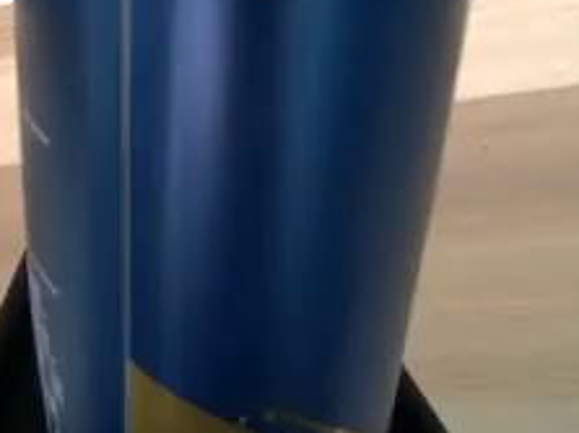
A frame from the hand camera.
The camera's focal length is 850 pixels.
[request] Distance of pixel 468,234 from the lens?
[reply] Estimated at 496 mm.
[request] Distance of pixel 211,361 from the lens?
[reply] Estimated at 60 mm.
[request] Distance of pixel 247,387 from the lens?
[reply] Estimated at 61 mm.
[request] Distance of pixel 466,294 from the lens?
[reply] Estimated at 458 mm.
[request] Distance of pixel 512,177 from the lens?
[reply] Estimated at 531 mm.
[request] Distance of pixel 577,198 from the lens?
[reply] Estimated at 508 mm.
